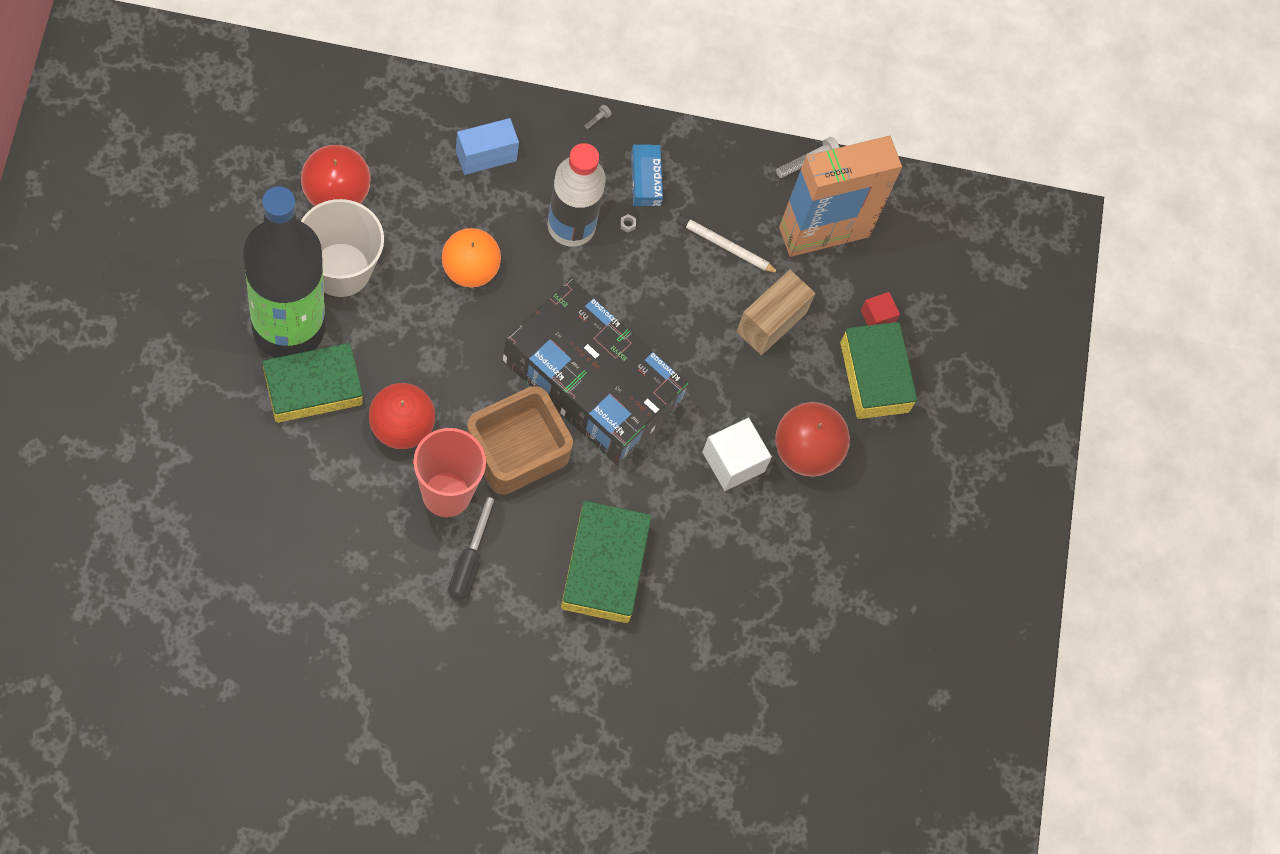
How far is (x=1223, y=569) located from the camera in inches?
125.27

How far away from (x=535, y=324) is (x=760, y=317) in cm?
23.8

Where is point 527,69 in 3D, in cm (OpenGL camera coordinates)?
(-15.9, 50.5, -333.4)

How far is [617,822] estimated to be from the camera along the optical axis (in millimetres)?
2334

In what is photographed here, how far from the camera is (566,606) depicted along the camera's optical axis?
2390mm

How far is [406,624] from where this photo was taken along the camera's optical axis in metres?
2.38

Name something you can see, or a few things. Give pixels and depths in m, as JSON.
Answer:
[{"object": "bottle", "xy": [576, 197], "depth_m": 2.440}, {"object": "box", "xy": [839, 195], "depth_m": 2.451}]

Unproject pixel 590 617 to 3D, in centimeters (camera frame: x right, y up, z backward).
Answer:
(-5.0, -19.4, -240.5)

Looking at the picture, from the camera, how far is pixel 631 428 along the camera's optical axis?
241.5 centimetres

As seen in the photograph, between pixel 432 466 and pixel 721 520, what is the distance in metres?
0.30

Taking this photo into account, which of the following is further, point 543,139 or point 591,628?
point 543,139

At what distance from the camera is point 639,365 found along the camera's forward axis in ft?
8.01

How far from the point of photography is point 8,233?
97.75 inches

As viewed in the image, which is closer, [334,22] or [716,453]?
[716,453]

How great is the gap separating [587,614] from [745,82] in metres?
1.20

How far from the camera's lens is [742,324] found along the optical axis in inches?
98.74

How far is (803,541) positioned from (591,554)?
9.01 inches

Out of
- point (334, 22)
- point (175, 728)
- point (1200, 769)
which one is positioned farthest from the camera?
point (334, 22)
